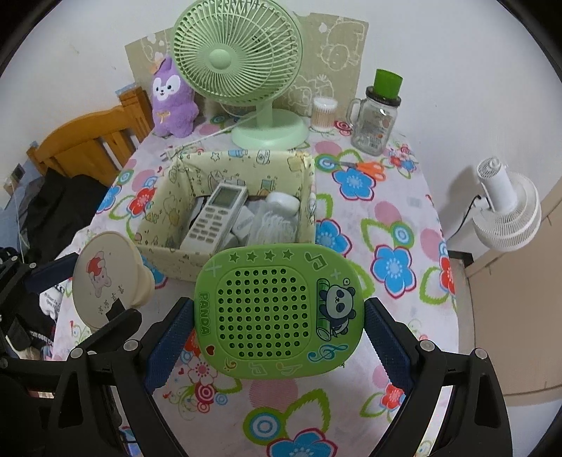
Distance between the green panda speaker at (278, 309) and the yellow storage box at (186, 263) please
About 139 millimeters
distance point (175, 352) and point (314, 295)
About 75 millimeters
Can you tell how far the green panda speaker at (278, 309) is from the camera?
About 108 millimeters
From the camera, how far is the yellow storage box at (186, 263)?
About 208 millimeters
Say the depth of point (175, 352).
About 82 millimeters
